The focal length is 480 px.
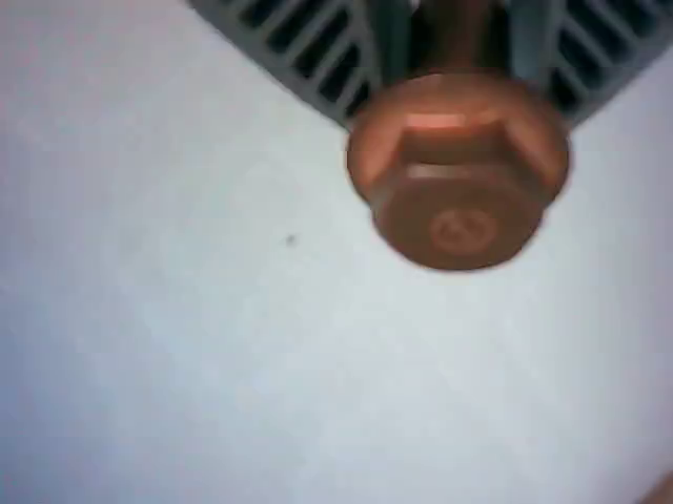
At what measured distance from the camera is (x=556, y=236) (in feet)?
0.779

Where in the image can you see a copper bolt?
(460, 173)

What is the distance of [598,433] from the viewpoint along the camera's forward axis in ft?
0.836

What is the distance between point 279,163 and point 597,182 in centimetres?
15.6

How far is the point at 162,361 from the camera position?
284 millimetres

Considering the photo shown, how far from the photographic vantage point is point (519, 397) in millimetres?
257

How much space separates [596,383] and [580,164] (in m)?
0.114

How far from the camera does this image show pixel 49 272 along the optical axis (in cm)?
28.2

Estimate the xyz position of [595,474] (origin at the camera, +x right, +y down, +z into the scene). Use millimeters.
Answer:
(147, 124, 260)

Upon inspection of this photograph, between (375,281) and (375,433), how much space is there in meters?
0.090

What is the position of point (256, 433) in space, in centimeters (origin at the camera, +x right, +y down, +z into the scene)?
(-4.1, 11.1, 28.5)

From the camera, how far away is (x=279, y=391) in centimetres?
27.8

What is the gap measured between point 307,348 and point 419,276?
0.245 ft

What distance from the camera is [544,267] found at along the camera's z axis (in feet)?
0.792

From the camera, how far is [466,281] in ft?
0.818
